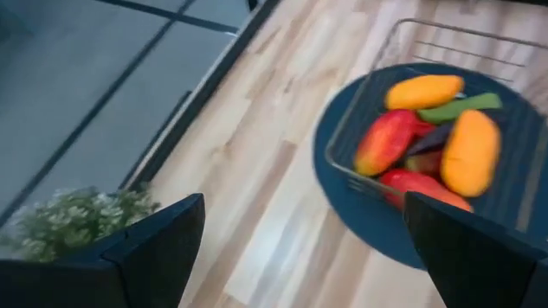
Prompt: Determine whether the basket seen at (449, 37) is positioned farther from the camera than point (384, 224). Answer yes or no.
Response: Yes.

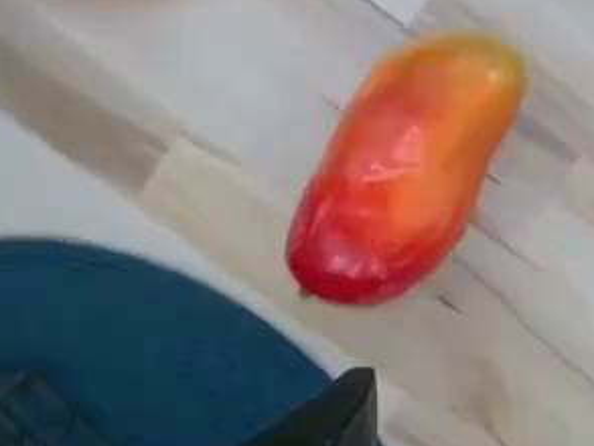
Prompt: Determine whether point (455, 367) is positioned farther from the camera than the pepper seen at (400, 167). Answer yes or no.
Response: Yes.

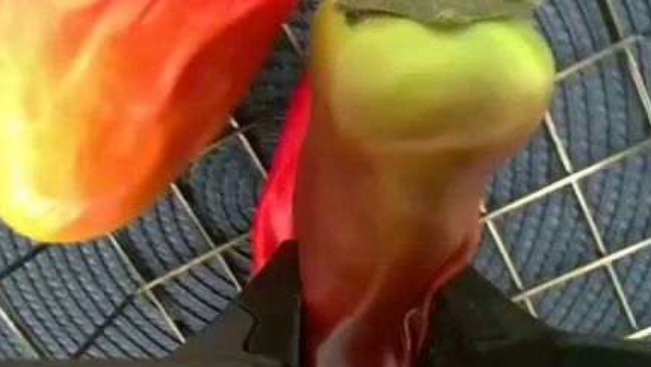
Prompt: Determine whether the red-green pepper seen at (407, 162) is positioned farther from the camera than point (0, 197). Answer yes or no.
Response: No.

